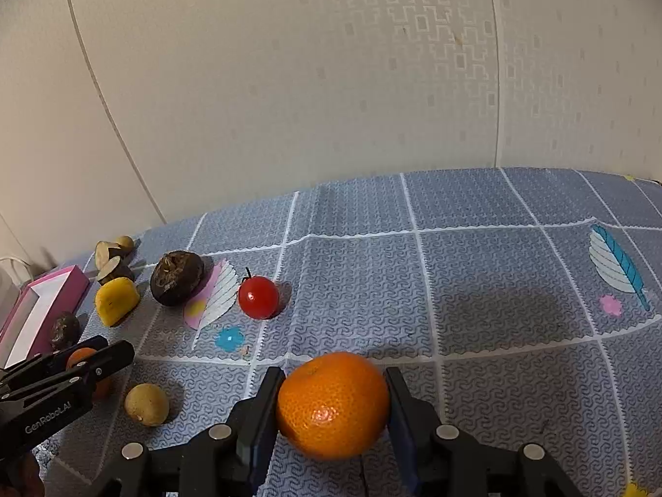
[request] Which object is smaller, the small tan fruit @ (147, 406) or the brighter orange @ (334, 401), in terms of real physical size?
[reply] small tan fruit
[request] Looking at this image, is the red cherry tomato @ (258, 295) narrow enough for a gripper whose fingers open to 4 centimeters? Reply YES or NO.
[reply] YES
[request] If the gripper picked up the red cherry tomato @ (258, 295), would it bring it closer to the camera or farther from the camera to place it at the brighter orange @ (334, 401)?
[reply] closer
[request] To place the small tan fruit @ (147, 406) at the blue patterned cloth @ (465, 278), which direction across the image would it travel, left or right?
[reply] right
[request] The small tan fruit @ (147, 406) is fixed. To meet it, should the brighter orange @ (334, 401) go farther from the camera or closer to the camera? Reply with one of those two words.
[reply] farther
